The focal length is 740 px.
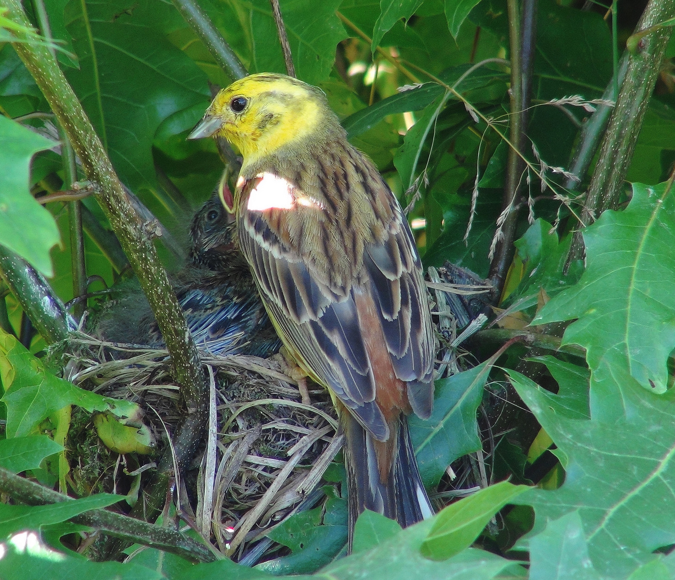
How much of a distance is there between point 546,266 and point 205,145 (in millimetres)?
2118

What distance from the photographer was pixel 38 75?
1687 mm

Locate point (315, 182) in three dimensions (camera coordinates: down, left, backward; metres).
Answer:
(-0.45, 0.09, -3.12)

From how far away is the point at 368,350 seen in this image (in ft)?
8.51

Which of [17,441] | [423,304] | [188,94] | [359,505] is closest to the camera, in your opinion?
[17,441]

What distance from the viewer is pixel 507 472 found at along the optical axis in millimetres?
2747

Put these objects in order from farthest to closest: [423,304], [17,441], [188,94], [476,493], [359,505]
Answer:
[188,94]
[423,304]
[359,505]
[17,441]
[476,493]

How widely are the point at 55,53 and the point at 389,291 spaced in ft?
5.04

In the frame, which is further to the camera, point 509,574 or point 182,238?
point 182,238

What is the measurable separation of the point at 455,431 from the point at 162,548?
106cm

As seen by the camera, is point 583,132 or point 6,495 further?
point 583,132

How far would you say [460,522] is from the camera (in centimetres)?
149

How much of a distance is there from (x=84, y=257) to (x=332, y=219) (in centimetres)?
118

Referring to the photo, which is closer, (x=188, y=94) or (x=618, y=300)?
(x=618, y=300)

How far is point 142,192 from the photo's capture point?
150 inches

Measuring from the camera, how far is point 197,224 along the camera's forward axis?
392 centimetres

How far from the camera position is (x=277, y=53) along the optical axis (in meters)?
3.50

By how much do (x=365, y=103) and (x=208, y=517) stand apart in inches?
98.2

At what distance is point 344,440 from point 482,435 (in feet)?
1.79

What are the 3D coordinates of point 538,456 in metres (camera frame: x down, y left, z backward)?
(0.72, -0.87, -3.20)

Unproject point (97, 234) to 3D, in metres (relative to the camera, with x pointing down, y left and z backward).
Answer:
(-0.25, 1.09, -3.37)

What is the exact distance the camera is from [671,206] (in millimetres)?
2396

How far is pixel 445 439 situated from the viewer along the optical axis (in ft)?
8.35
